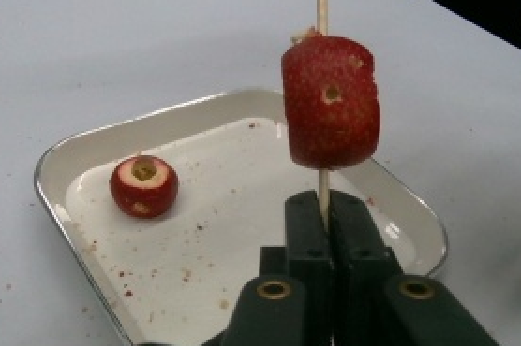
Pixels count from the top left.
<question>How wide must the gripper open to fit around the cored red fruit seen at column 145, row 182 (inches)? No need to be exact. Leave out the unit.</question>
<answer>1</answer>
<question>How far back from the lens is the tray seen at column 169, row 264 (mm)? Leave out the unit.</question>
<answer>171</answer>
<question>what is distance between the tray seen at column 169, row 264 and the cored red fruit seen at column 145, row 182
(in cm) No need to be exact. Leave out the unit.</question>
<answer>4</answer>
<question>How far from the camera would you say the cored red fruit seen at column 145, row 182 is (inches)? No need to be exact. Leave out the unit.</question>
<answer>7</answer>
